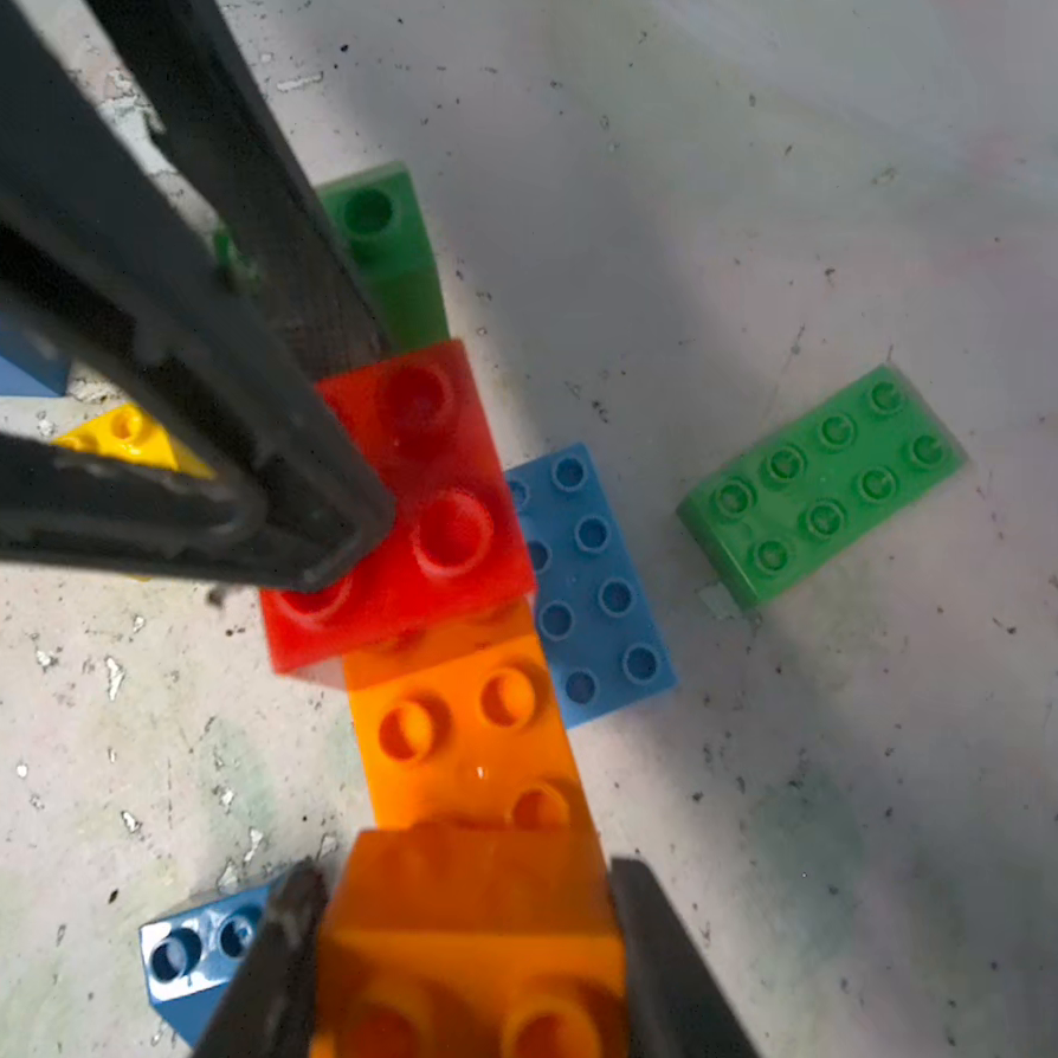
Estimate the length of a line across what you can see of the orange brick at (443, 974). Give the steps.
Physical size ≈ 3.0 cm
Opposite edges: (318, 977), (624, 972)
Size in the image = √((624 − 318)² + (977 − 972)²) = 306 px
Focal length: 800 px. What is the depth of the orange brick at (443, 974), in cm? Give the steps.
Depth = focal length × physical size ÷ size in the image = 800 × 3.0 ÷ 306 = 7.8 cm
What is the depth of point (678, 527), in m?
0.231
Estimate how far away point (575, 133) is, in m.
0.271
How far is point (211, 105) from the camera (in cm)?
8.7
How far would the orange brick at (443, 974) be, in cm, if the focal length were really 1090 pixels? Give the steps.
Depth = focal length × physical size ÷ size in the image = 1090 × 3.0 ÷ 306 = 10.7 cm
